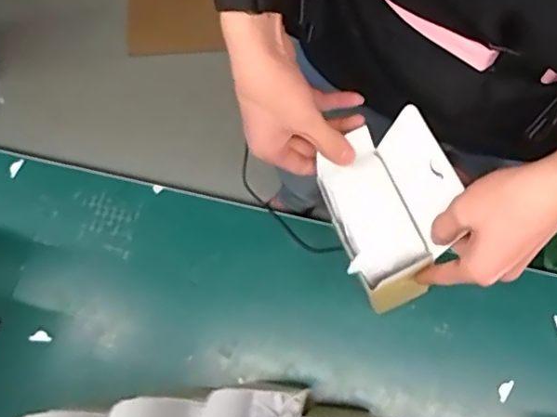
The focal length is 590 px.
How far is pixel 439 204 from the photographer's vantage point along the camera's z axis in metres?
0.542

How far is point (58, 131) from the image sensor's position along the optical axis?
1651 millimetres

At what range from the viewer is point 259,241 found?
720 mm

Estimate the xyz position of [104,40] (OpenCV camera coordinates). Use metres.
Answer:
(-0.497, -0.493, 1.784)

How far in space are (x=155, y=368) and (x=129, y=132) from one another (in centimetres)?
112.5

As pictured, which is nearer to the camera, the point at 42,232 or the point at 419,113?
the point at 419,113

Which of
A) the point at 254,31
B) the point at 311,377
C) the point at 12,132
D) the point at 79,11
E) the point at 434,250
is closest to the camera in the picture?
the point at 254,31

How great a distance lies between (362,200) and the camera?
53.0cm

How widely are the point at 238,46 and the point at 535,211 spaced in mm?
256

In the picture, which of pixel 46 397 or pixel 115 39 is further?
pixel 115 39

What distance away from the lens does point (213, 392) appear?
661 millimetres

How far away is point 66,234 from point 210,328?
8.00 inches

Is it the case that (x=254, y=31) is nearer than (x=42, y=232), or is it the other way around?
(x=254, y=31)

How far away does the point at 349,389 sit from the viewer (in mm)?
657

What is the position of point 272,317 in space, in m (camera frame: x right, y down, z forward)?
(-0.003, 0.123, 0.692)

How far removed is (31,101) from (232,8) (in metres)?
1.356

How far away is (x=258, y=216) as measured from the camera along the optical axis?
726 mm

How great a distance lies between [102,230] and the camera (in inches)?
28.87

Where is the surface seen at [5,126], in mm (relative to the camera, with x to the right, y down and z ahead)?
(-690, -213, 1614)

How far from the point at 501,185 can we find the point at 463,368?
0.302 metres

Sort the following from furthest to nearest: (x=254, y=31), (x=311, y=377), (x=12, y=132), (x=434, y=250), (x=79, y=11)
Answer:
(x=79, y=11) > (x=12, y=132) > (x=311, y=377) > (x=434, y=250) > (x=254, y=31)

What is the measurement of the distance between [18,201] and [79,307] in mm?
148

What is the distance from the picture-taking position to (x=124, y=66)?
70.06 inches
